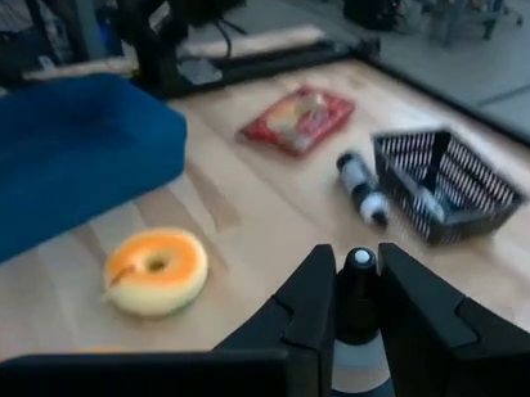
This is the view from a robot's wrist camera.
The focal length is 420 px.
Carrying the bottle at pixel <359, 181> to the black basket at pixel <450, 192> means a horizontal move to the right in the frame.
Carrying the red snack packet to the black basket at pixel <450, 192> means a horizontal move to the right in the frame.
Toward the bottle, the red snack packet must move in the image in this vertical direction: down.
